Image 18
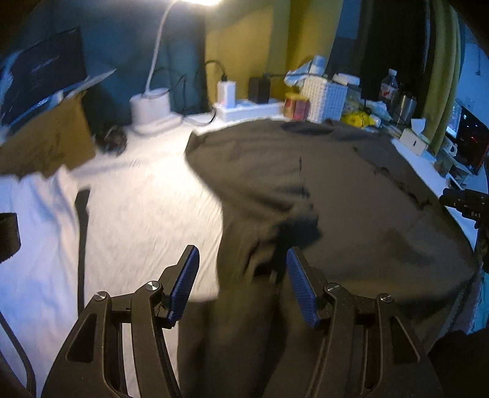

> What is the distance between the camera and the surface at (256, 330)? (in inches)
4.3 inches
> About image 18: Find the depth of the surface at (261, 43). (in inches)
12.3 inches
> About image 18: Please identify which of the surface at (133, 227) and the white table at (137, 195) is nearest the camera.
The surface at (133, 227)
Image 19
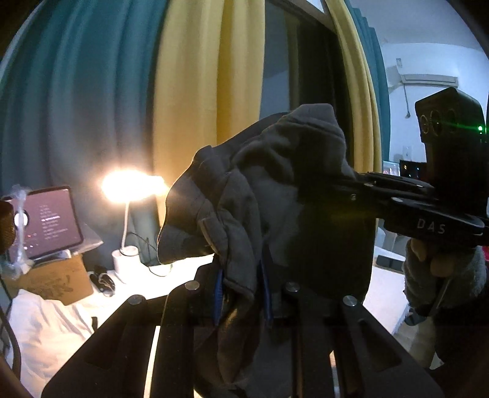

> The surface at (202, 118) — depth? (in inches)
18.7 inches
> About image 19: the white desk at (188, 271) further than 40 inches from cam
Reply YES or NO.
NO
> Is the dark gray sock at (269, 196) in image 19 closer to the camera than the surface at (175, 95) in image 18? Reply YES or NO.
YES
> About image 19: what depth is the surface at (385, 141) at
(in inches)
49.8 inches
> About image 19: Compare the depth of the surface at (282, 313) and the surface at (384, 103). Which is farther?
The surface at (384, 103)
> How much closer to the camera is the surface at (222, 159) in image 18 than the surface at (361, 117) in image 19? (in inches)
20.9 inches
